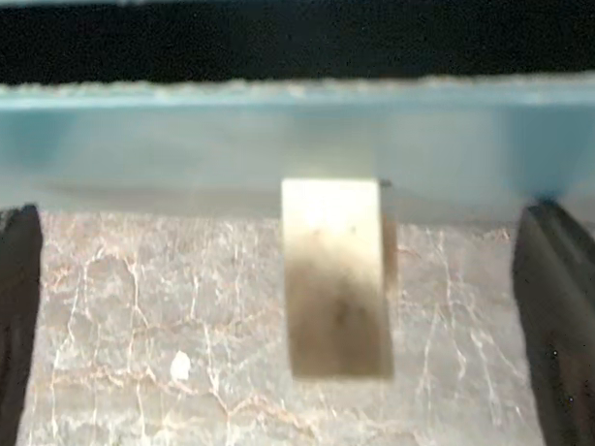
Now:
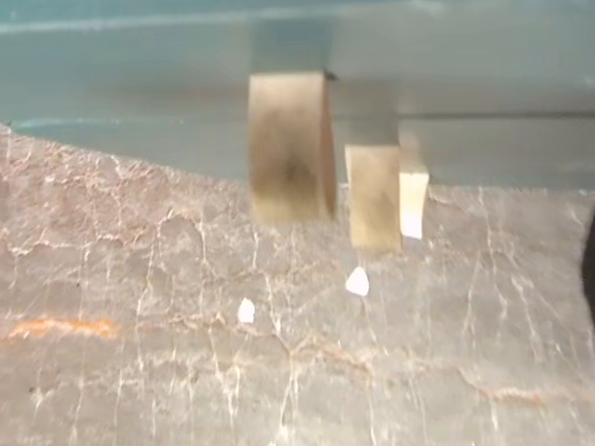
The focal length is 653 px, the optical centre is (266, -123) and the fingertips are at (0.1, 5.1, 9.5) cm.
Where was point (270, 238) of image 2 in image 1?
[212, 284]
